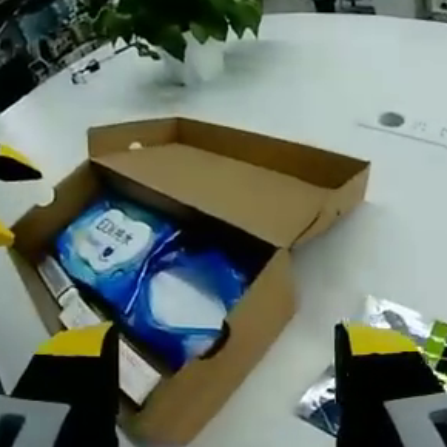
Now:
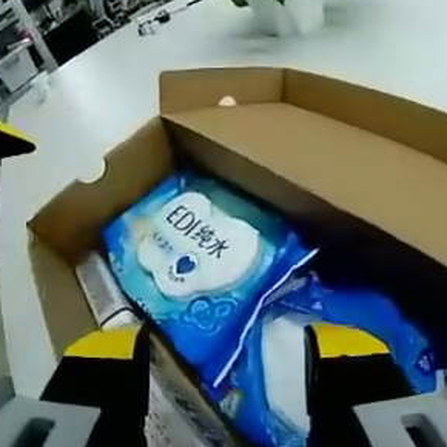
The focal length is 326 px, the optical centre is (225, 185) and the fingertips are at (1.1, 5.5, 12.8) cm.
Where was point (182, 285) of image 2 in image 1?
[106, 263]
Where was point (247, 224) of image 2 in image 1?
[143, 223]
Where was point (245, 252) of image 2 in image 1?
[142, 239]
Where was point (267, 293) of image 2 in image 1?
[150, 257]
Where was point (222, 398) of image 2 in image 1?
[129, 318]
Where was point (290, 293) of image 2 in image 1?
[169, 260]
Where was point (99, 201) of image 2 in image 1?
[51, 219]
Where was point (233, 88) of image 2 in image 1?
[140, 136]
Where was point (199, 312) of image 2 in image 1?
[117, 278]
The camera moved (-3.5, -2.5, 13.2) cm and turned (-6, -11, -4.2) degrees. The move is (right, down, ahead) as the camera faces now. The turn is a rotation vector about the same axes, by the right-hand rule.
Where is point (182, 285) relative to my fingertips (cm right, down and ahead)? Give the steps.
Match in image 1: (106, 263)
Lens distortion: large, but it mostly cancels out here
Without the rotation = (106, 263) rotated by (6, 11, 4.2) degrees = (171, 219)
Shift in y = 219 - 285 = -66 px
Pixels from centre = 219 - 185 = 34 px
Depth = (focal length * move down - pixels from centre * move ahead) / shift = (326 * (-2.5) - 34 * 13.2) / (-66) = (-815 - 448.8) / (-66) = -1263.8 / (-66) = 19.1 cm
Right of the camera: about -2.6 cm
Down from the camera: about 6.1 cm
Offset = (right, down, depth) - fingertips = (-2.6, 6.1, 19.1) - (1.1, 5.5, 12.8) = (-3.7, 0.6, 6.3) cm
Between the fingers? no
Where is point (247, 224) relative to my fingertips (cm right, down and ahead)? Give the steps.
Match in image 1: (143, 223)
Lens distortion: small
Without the rotation = (143, 223) rotated by (6, 11, 4.2) degrees = (206, 184)
Shift in x = 206 - 247 = -41 px
Pixels from centre = 206 - 225 = -19 px
Depth = (focal length * move right - pixels from centre * move ahead) / shift = (326 * (-3.5) - (-19) * 13.2) / (-41) = (-1141 - (-250.8)) / (-41) = -890.2 / (-41) = 21.7 cm
Right of the camera = (x - centre x) * depth / focal length = (247 - 225) * 21.7 / 326 = 1.5 cm
Down from the camera = (y - centre y) * depth / focal length = (224 - 185) * 21.7 / 326 = 2.6 cm
Offset = (right, down, depth) - fingertips = (1.5, 2.6, 21.7) - (1.1, 5.5, 12.8) = (0.4, -2.9, 8.9) cm
Between the fingers? no
